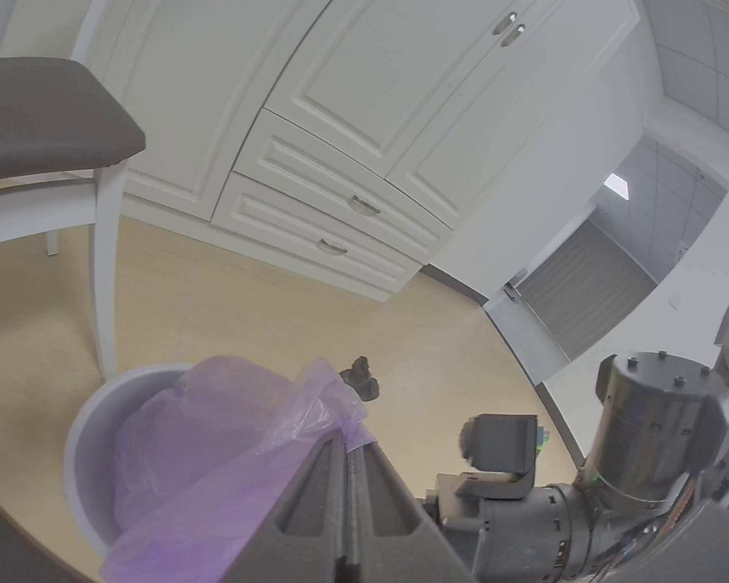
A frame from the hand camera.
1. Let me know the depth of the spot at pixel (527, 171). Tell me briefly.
Estimated at 1.54m.
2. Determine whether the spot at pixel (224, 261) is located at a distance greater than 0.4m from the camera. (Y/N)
Y
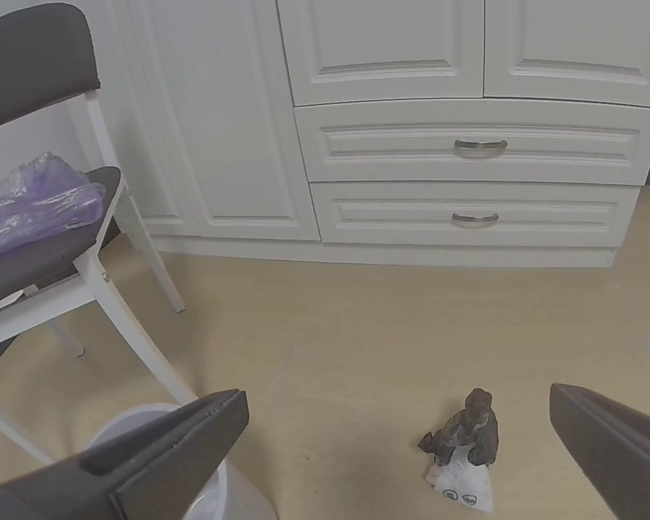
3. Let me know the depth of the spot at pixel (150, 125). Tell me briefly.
Estimated at 0.83m.
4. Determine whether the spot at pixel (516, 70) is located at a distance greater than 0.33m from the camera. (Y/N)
Y
